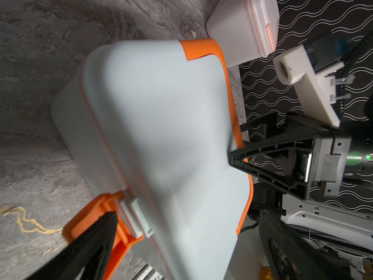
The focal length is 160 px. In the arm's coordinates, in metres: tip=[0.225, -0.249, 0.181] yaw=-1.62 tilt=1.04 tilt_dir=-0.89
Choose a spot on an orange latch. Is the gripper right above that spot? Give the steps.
Orange latch: at (76, 226)
Spot straight below the gripper: (166, 213)
Offset right in the image ≈ -0.046 m
Offset up in the image ≈ 0.000 m
Image right, in the arm's axes = (cos(yaw), sin(yaw)) = (cos(-1.62), sin(-1.62)) = (-0.049, -0.999)
Image up, in the arm's axes = (-sin(yaw), cos(yaw)) = (0.999, -0.049)
Move = offset right × image right + offset up × image up = -0.046 × (-0.049, -0.999) + 0.000 × (0.999, -0.049) = (0.002, 0.046) m
Target = tip + move = (0.225, -0.249) + (0.002, 0.046) = (0.227, -0.203) m
Length of the move = √(0.002² + 0.046²) = 0.046 m
Lined up (within 0.02 m)? 0.046 ≥ 0.02, so no
